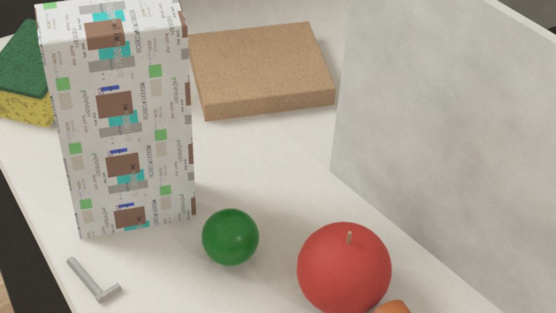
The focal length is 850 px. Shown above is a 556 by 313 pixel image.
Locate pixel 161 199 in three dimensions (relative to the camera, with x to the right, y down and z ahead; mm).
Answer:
(-84, 31, 610)

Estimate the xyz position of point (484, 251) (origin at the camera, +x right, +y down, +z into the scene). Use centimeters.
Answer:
(13.9, 6.4, 57.4)

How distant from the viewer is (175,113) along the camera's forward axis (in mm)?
553

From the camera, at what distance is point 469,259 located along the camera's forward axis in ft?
1.938

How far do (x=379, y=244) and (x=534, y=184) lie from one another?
0.110 meters

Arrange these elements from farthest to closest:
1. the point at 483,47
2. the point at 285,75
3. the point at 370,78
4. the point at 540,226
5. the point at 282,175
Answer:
the point at 285,75, the point at 282,175, the point at 370,78, the point at 540,226, the point at 483,47

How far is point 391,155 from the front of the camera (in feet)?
1.977

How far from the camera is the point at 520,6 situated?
0.731 m

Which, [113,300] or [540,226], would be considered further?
[113,300]

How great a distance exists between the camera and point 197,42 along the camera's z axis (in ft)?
2.451

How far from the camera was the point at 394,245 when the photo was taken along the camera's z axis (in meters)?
0.627

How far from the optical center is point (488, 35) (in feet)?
1.570

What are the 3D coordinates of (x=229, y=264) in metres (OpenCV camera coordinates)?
(-0.034, 0.075, 0.592)

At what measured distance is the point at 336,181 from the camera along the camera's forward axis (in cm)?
66.8

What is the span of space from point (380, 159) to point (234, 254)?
0.416ft

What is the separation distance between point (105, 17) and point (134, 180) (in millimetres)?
129

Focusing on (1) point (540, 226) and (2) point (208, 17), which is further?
(2) point (208, 17)

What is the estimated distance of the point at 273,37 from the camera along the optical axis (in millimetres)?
756

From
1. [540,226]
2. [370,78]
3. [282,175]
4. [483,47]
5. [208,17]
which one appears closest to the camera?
[483,47]

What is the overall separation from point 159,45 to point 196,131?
0.642ft

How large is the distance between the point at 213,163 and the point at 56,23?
210mm

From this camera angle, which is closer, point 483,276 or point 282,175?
point 483,276

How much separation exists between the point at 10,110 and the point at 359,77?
0.959 feet
